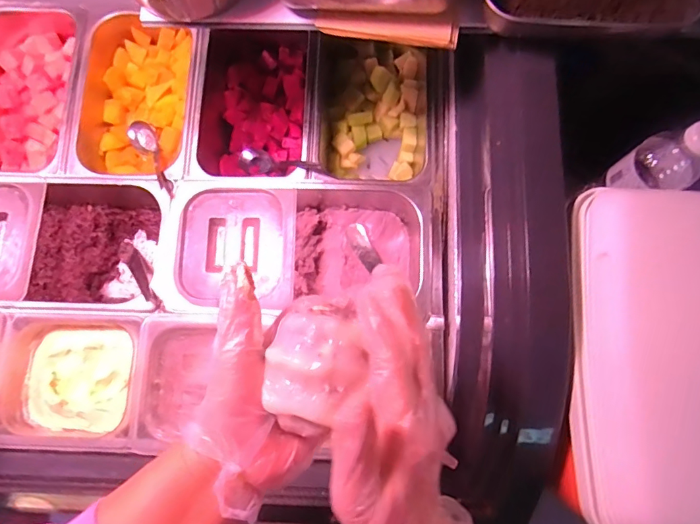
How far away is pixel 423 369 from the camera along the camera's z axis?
28.1 cm

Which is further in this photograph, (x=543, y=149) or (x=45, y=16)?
(x=45, y=16)

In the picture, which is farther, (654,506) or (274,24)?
(274,24)

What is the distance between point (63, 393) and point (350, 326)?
45.2 centimetres

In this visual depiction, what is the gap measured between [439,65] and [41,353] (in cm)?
62.7

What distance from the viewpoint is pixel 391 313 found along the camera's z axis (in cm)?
28.1

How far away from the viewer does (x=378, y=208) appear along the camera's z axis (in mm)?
630

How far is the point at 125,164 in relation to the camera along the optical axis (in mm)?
683

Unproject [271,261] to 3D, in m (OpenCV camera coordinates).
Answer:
(-0.098, -0.001, 0.573)

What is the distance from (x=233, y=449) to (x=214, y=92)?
0.545 metres

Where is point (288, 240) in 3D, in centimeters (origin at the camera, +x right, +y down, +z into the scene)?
(-7.7, -2.7, 56.9)

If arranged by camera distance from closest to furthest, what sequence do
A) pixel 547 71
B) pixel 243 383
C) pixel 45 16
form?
pixel 243 383 → pixel 547 71 → pixel 45 16

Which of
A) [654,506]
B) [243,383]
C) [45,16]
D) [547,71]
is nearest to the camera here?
[243,383]

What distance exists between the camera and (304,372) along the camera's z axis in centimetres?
29.3

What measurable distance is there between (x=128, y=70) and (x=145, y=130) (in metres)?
0.100

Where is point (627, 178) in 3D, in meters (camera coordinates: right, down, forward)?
(0.282, -0.085, 0.462)

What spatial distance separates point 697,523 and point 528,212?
0.287 m

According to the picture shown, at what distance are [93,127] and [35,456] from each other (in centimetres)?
44.5

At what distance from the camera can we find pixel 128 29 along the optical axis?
2.216ft

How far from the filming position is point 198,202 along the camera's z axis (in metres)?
0.591

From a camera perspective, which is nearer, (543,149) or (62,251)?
(543,149)

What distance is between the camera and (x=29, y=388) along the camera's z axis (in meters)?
0.568

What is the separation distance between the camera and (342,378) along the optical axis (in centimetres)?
29.1
